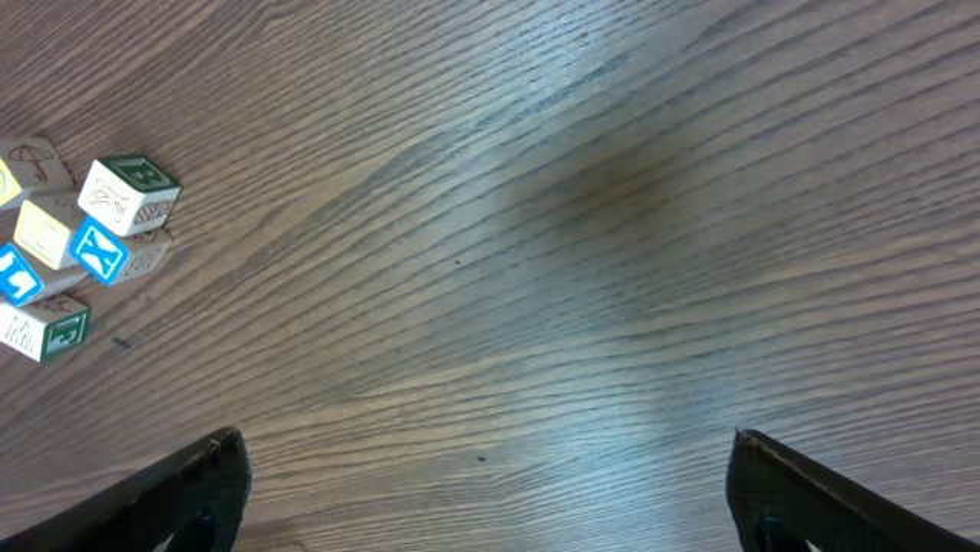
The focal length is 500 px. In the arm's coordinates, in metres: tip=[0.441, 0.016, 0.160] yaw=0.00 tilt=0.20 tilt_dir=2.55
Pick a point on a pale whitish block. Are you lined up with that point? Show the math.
Pale whitish block: at (35, 175)
Where the gripper would land: (542, 243)
Gap right in the picture ≈ -0.279 m
Gap up in the picture ≈ 0.028 m
Picture right, in the arm's axes = (cos(yaw), sin(yaw)) = (cos(0.00), sin(0.00)) = (1.000, 0.000)
Picture up, in the arm's axes = (-sin(yaw), cos(yaw)) = (0.000, 1.000)
Move = gap right × picture right + gap up × picture up = -0.279 × (1.000, 0.000) + 0.028 × (0.000, 1.000) = (-0.279, 0.028) m
New position = tip + move = (0.441, 0.016) + (-0.279, 0.028) = (0.162, 0.044) m
Distance to move = √((-0.279)² + 0.028²) = 0.280 m
Lined up (within 0.02 m)? 0.280 ≥ 0.02, so no
